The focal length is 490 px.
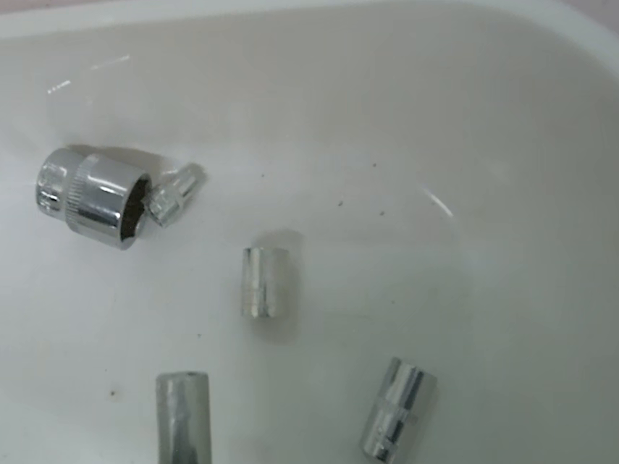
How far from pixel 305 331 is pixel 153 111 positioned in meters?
0.074

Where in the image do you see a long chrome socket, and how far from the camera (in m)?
[182, 424], 0.081 m

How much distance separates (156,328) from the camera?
145 millimetres

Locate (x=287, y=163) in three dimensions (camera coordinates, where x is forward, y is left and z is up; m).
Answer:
(0.154, 0.008, 0.020)

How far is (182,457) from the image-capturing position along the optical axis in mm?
80

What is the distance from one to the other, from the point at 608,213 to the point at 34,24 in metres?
0.119

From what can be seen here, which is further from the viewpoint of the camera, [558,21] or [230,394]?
[230,394]

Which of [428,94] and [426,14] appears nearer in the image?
[426,14]

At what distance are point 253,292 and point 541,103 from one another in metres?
0.079

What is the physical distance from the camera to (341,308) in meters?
0.152

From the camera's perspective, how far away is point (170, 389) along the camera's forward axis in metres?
0.082

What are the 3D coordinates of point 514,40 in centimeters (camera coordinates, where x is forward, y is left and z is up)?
(10.3, -3.6, 3.3)

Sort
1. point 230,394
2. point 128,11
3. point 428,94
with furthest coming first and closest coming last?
1. point 230,394
2. point 428,94
3. point 128,11

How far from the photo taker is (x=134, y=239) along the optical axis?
14.5 centimetres

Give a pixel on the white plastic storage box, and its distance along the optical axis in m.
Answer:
[167,1], 0.095 m

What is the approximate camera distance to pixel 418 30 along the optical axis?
0.105m

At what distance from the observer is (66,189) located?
12.8cm

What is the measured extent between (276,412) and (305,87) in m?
0.086

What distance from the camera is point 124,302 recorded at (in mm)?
145
